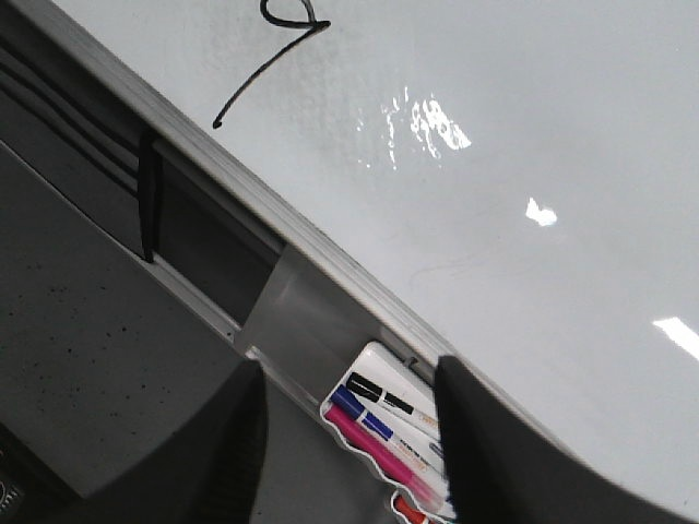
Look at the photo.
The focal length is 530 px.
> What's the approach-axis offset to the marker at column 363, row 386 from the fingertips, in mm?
302 mm
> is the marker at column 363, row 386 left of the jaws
no
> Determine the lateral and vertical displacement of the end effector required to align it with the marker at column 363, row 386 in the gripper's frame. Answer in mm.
12 mm to the right, then 208 mm down
